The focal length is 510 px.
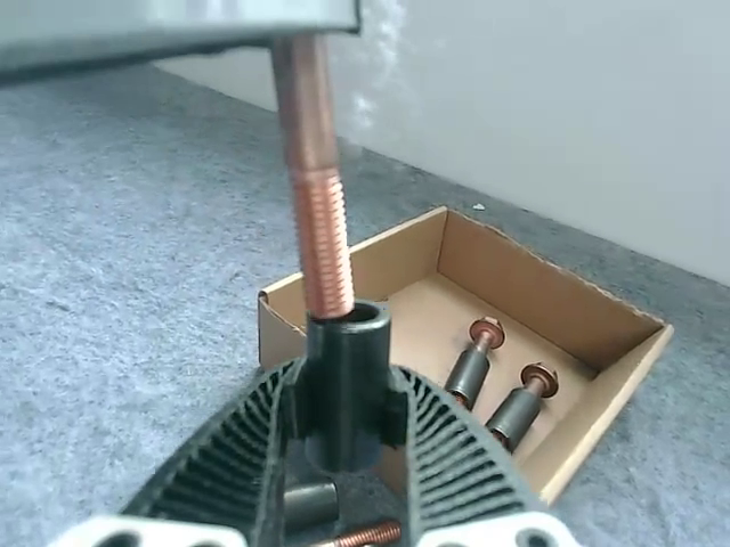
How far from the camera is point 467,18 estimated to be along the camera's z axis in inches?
16.94

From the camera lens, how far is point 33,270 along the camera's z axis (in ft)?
1.03

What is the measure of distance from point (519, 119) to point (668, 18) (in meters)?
0.13

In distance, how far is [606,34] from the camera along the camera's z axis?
1.259ft

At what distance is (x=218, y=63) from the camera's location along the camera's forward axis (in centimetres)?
59.5

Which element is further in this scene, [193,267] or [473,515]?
[193,267]

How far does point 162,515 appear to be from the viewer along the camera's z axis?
74mm

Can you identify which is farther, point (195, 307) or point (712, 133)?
point (712, 133)

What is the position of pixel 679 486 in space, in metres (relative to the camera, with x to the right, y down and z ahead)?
(0.149, 0.105, 0.254)

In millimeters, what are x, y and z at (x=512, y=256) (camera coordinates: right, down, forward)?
(85, -11, 324)

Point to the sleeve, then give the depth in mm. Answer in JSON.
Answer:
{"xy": [345, 359], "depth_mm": 102}

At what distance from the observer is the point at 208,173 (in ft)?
1.46

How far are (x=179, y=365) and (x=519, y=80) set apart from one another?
34.5cm

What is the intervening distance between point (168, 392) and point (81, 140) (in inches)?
12.49

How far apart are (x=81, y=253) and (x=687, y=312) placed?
1.388ft

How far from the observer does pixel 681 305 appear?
384mm

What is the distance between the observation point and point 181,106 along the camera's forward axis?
22.08 inches

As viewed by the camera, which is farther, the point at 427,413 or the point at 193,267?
the point at 193,267
